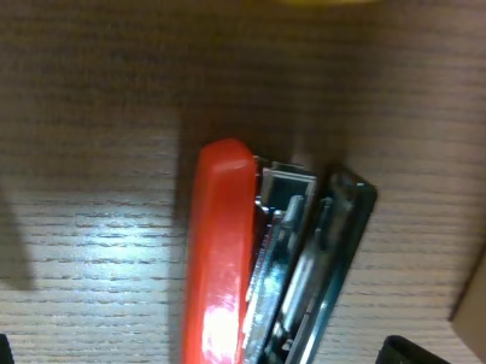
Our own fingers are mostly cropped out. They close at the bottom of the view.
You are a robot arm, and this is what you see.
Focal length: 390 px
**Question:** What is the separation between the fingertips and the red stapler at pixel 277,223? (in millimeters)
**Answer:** 39

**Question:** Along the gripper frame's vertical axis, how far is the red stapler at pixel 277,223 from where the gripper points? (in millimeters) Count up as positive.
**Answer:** 30

